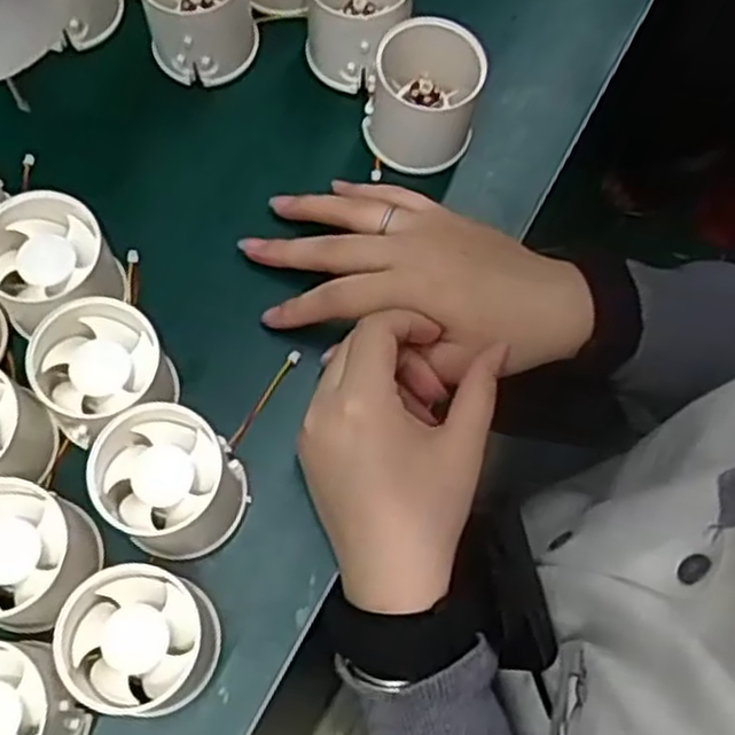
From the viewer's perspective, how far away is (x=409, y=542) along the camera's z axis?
327 mm

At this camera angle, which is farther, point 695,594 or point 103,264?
point 103,264

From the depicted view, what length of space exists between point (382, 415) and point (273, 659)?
0.382ft

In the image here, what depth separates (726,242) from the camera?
4.149 feet

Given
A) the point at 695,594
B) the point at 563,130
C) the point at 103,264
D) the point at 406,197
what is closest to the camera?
the point at 695,594

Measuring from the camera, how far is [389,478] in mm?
327

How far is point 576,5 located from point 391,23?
13.5 cm

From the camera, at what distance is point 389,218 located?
39.2 centimetres

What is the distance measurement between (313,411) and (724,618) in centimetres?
16.4

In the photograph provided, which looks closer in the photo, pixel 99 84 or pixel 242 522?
pixel 242 522

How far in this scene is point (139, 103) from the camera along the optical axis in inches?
17.58

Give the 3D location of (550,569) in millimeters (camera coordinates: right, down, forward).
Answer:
(80, 88, 375)

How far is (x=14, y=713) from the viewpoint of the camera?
0.303 m

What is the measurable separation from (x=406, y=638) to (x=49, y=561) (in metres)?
0.140

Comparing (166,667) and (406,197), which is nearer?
(166,667)

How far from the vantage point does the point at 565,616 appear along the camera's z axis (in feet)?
1.187

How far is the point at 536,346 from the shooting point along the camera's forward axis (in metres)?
0.379

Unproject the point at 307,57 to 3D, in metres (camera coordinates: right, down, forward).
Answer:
(-0.031, -0.163, 0.448)

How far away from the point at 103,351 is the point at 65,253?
0.048m

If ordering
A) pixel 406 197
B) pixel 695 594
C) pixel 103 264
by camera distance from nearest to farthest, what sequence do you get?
pixel 695 594
pixel 103 264
pixel 406 197

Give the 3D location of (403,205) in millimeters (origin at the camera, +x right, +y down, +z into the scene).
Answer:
(17, -76, 400)

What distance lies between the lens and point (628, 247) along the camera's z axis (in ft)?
4.283

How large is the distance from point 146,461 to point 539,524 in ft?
0.837
